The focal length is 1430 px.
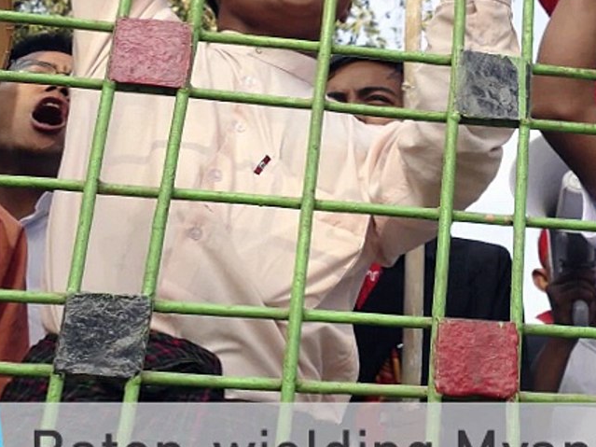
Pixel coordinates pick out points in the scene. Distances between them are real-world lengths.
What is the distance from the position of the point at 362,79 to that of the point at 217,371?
5.84 feet

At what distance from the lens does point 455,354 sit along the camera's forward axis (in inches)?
67.9

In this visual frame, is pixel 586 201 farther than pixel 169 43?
Yes

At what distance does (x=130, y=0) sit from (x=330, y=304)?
0.75 meters

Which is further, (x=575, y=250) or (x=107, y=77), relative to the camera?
(x=575, y=250)

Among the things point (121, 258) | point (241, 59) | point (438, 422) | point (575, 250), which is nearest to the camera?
point (438, 422)

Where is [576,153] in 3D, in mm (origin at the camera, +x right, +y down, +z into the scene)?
(518, -129, 2631)

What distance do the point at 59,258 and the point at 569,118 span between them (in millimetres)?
855

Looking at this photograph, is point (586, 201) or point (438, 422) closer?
point (438, 422)

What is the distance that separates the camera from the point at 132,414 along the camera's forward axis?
5.68 ft

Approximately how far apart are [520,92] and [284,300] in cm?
72

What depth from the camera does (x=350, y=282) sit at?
250 centimetres

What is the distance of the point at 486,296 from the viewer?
3410 mm

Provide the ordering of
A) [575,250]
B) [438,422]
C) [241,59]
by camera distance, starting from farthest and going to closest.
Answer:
1. [575,250]
2. [241,59]
3. [438,422]

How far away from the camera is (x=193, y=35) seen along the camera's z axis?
1.89m

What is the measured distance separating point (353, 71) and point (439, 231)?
2.22 meters

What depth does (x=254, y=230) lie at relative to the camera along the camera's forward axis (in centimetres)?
250

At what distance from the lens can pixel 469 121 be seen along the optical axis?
1.87 meters

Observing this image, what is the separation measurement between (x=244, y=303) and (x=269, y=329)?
0.06 m

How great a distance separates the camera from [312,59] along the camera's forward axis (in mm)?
3010

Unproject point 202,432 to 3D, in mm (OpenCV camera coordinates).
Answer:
(-128, 288, 2046)

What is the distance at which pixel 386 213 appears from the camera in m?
1.77

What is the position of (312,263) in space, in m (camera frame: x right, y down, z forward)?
(0.03, 0.07, 2.46)
